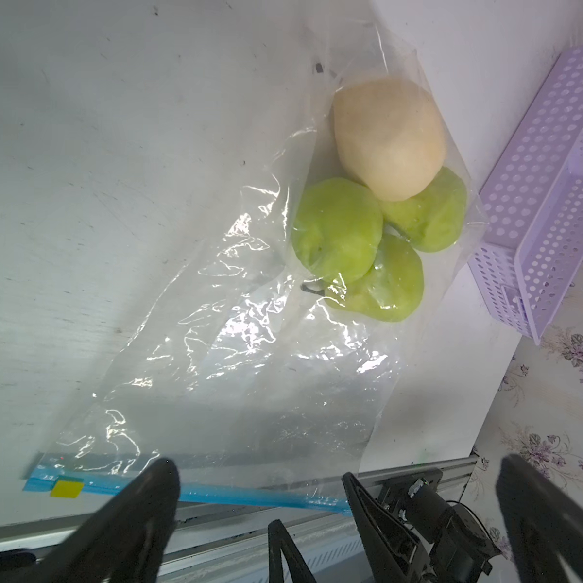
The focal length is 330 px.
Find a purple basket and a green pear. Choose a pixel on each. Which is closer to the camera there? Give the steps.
Purple basket: at (554, 180), depth ≈ 36.6 cm
Green pear: at (427, 217), depth ≈ 27.7 cm
Compare the depths: 27.7 < 36.6
Answer: green pear
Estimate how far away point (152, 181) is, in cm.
18.7
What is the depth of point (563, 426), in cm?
72.0
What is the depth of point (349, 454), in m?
0.415
